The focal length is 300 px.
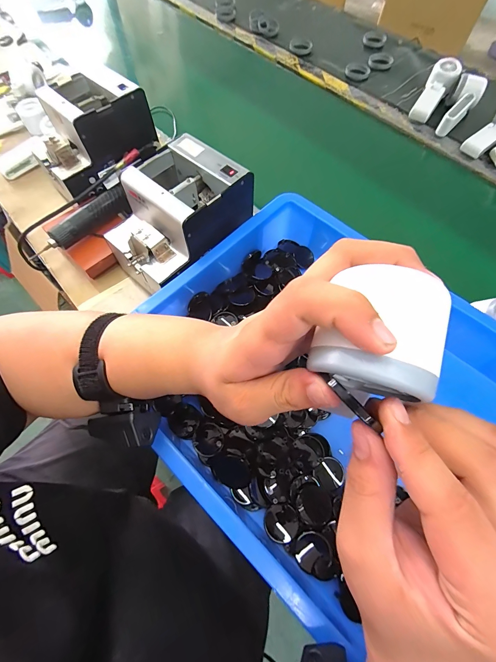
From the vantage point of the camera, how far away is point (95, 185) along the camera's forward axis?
505 mm

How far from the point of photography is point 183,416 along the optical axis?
381 mm

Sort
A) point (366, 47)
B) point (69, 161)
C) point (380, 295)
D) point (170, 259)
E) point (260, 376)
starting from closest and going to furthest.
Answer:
point (380, 295) < point (260, 376) < point (170, 259) < point (69, 161) < point (366, 47)

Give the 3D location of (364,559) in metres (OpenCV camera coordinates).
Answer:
(0.054, 0.107, 0.141)

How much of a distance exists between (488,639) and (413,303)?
127 mm

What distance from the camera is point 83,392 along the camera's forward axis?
0.26 m

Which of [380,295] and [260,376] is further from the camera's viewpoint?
[260,376]

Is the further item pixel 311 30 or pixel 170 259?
pixel 311 30

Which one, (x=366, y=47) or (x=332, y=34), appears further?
(x=332, y=34)

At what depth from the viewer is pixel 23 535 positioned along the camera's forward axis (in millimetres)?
246

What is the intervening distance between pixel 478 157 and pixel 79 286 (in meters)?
0.82

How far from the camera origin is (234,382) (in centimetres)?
18.0

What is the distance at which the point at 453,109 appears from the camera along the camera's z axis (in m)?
0.64

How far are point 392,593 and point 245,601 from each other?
0.36 m

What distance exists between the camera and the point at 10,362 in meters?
0.29

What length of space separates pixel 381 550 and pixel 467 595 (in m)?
0.03

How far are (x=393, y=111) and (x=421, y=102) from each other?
5.6 centimetres

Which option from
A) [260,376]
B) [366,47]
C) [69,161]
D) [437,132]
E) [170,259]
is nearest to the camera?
[260,376]

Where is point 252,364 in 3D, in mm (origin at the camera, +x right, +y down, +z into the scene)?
(2, 18, 166)

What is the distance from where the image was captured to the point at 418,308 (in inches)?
5.40

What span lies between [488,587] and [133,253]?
0.43 meters

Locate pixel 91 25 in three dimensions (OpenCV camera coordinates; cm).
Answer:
(-50.6, -98.4, 97.1)

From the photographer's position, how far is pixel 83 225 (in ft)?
1.50
